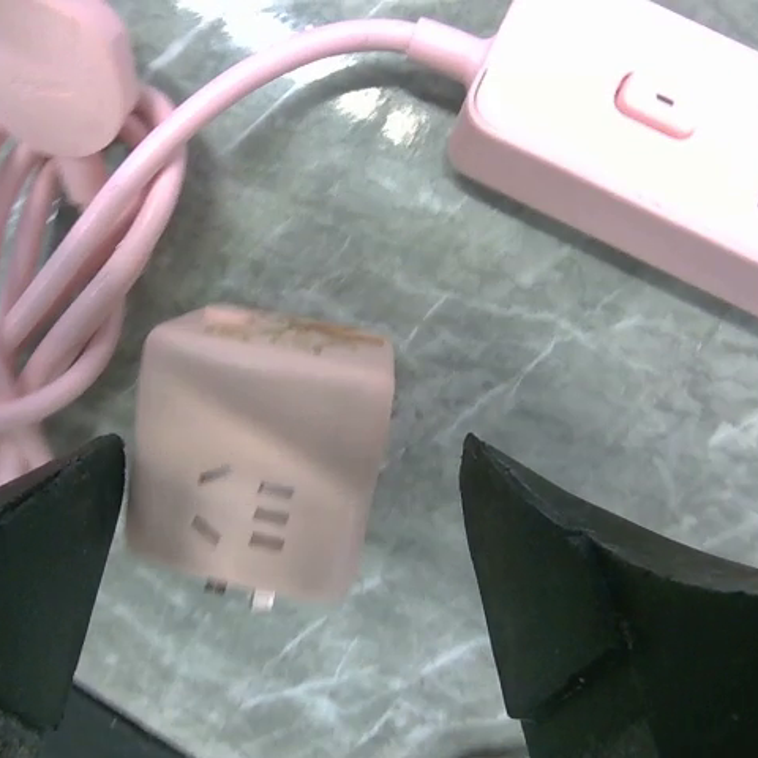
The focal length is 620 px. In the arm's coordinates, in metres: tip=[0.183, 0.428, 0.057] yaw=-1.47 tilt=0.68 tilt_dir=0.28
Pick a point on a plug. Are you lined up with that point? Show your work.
Plug: at (264, 406)
Going straight down, the gripper lands at: (287, 452)
Offset right in the image ≈ -0.001 m
Offset up in the image ≈ 0.017 m
Image right, in the arm's axes = (cos(yaw), sin(yaw)) = (cos(-1.47), sin(-1.47)) = (0.101, -0.995)
Image up, in the arm's axes = (-sin(yaw), cos(yaw)) = (0.995, 0.101)
Move = offset right × image right + offset up × image up = -0.001 × (0.101, -0.995) + 0.017 × (0.995, 0.101) = (0.017, 0.003) m
Goal = tip + move = (0.183, 0.428) + (0.017, 0.003) = (0.200, 0.431) m
Distance to move = √(0.017² + 0.003²) = 0.017 m
Lined up (within 0.02 m)? 0.017 < 0.02, so yes
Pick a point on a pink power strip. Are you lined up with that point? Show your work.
Pink power strip: at (619, 117)
Going straight down, the gripper lands at: (287, 452)
Offset right in the image ≈ 0.071 m
Offset up in the image ≈ 0.076 m
Image right, in the arm's axes = (cos(yaw), sin(yaw)) = (cos(-1.47), sin(-1.47)) = (0.101, -0.995)
Image up, in the arm's axes = (-sin(yaw), cos(yaw)) = (0.995, 0.101)
Move = offset right × image right + offset up × image up = 0.071 × (0.101, -0.995) + 0.076 × (0.995, 0.101) = (0.083, -0.063) m
Goal = tip + move = (0.183, 0.428) + (0.083, -0.063) = (0.266, 0.365) m
Distance to move = √(0.083² + (-0.063)²) = 0.104 m
Lined up (within 0.02 m)? 0.104 ≥ 0.02, so no
